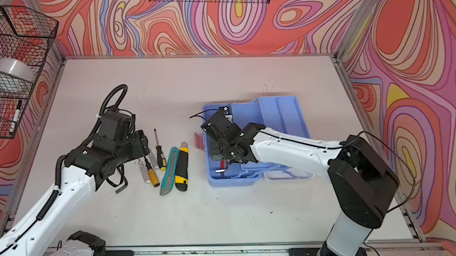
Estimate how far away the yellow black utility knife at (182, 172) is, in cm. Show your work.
Edge pixels: (182, 154), (182, 191)
True size ~ 11.5 cm
Apparent size = 191 - 154 = 37 px
Focal length ~ 290 px
Distance = focal length * true size / apparent size = 290 * 11.5 / 37 = 90.1 cm
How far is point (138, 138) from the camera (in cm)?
73.8
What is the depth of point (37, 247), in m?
0.435
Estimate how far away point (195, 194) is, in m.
0.869
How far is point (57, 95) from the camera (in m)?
1.117
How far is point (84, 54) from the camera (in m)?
1.271
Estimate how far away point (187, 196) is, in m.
0.866
